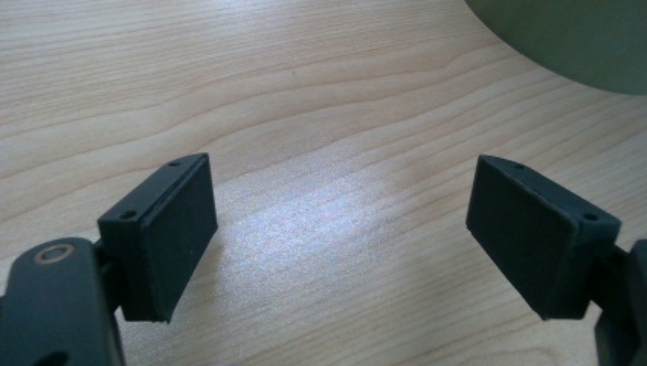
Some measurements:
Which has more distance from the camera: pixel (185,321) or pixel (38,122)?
Pixel (38,122).
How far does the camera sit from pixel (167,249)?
7.3 cm.
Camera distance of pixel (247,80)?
14.3 cm.
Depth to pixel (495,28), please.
18.3 cm.
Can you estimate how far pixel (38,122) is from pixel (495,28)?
21.9 cm.
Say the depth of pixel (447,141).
14.5 cm.
